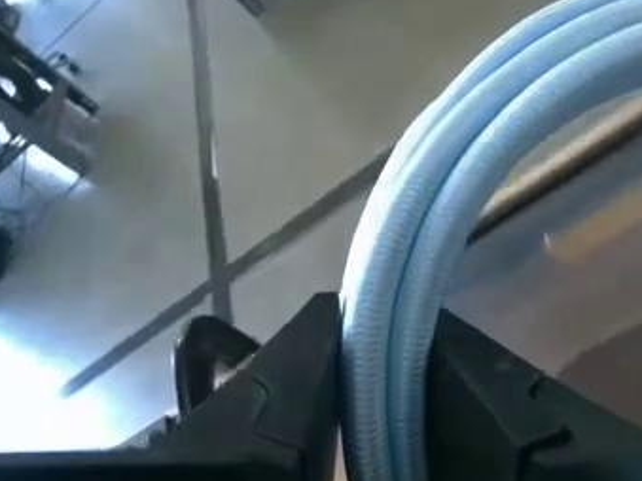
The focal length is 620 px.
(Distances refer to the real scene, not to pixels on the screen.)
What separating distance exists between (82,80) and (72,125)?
59.8 centimetres

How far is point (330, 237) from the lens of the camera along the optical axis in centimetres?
167.1

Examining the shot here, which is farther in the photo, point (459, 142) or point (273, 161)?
point (273, 161)

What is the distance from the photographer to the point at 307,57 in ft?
7.257

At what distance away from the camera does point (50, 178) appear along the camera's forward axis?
3.032 metres

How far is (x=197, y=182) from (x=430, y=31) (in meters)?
0.960

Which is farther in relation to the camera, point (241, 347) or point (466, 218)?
point (241, 347)

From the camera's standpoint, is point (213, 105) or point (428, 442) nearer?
point (428, 442)

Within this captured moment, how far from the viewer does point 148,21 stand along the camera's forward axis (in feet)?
11.096

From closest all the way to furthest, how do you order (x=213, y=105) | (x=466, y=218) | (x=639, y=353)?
(x=466, y=218) → (x=639, y=353) → (x=213, y=105)

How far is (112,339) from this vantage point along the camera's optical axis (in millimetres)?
2014

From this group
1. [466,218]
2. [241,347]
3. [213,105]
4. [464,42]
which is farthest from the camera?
[213,105]

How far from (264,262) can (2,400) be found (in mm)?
1196

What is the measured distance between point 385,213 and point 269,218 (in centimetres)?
177.5

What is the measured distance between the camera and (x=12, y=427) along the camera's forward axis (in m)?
2.087

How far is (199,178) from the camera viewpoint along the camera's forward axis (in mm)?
2217

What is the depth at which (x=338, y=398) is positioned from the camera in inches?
3.49

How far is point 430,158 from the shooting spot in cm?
8.8

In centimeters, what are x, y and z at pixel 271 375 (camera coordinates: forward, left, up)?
(7.5, 0.6, -1.6)

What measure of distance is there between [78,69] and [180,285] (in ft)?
7.573

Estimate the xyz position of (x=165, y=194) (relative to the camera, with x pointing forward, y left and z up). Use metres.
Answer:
(2.298, 0.584, 0.176)

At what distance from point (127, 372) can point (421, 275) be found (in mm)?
1927

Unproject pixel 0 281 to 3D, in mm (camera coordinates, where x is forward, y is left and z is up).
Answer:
(2776, 1457, -184)
